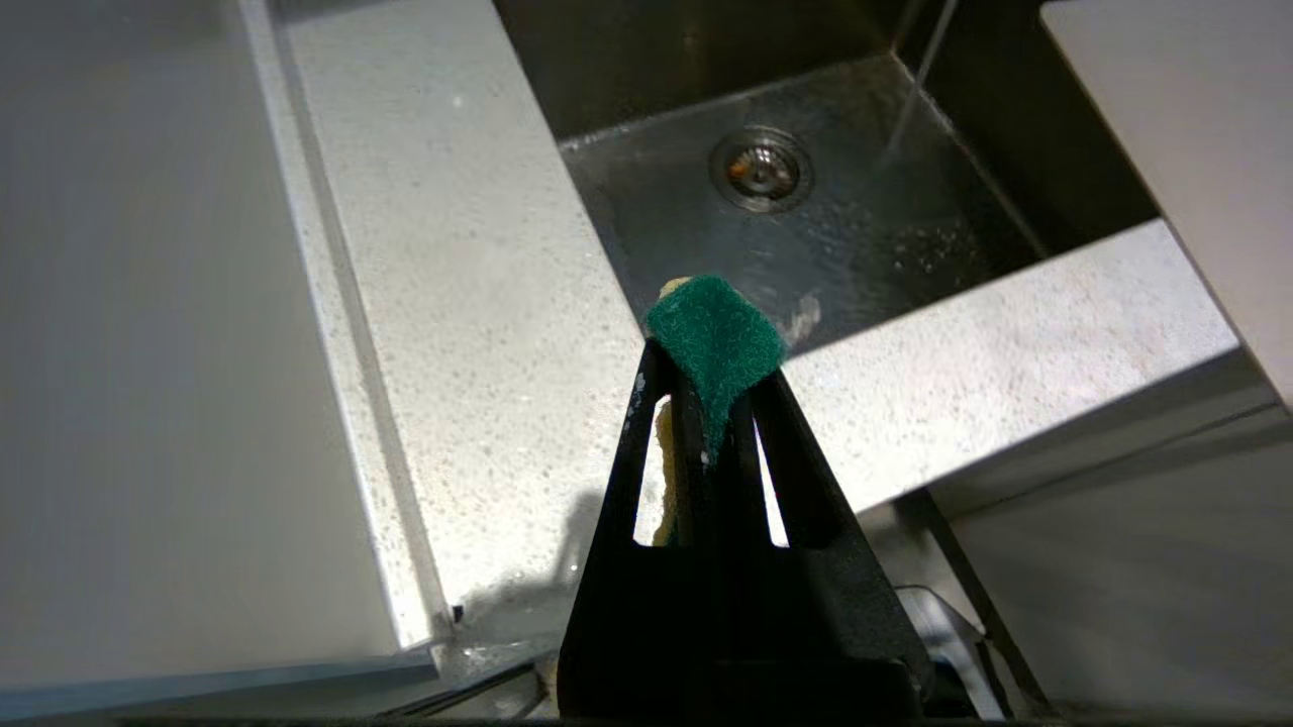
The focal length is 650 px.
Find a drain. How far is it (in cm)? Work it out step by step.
Location: (761, 170)
Edges: (710, 169), (811, 169)
Span in the image = 811 − 710 = 101 px
Actual span ≈ 11.9 cm
Depth = focal length × actual span / span in the image = 650 × 11.9 / 101 = 76.6 cm
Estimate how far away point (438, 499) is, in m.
0.351
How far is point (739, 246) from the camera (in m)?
0.717
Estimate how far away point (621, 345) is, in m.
0.398
